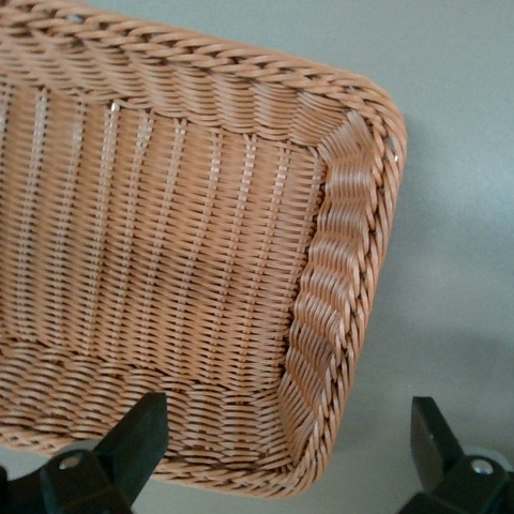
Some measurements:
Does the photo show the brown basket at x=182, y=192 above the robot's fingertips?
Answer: Yes.
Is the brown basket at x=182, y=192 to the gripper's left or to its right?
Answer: Left.
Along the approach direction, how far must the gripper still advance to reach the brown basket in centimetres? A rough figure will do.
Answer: 11 cm.
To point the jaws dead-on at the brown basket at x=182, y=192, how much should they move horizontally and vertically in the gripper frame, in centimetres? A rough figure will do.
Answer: Left: 8 cm, up: 10 cm.
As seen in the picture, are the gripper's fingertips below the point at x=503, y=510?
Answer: No.
